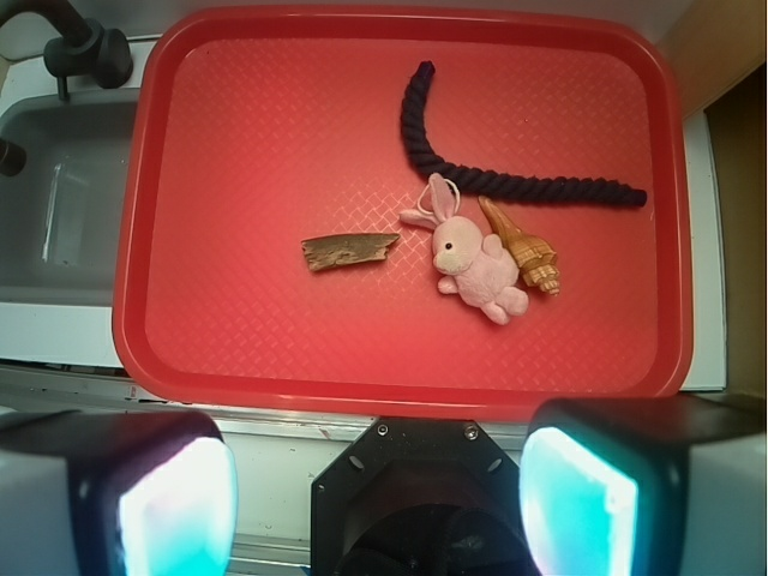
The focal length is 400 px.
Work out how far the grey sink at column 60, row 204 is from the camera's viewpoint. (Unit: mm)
It's 310 mm away.
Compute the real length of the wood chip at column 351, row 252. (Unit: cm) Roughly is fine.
Around 7 cm, longest side.
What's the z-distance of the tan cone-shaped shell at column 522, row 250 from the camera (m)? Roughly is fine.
0.26 m.
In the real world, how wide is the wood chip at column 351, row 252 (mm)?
Around 22 mm across.
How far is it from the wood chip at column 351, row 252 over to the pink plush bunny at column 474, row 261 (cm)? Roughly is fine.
Just about 8 cm.
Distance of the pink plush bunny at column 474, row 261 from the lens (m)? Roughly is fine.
About 0.26 m from the camera.
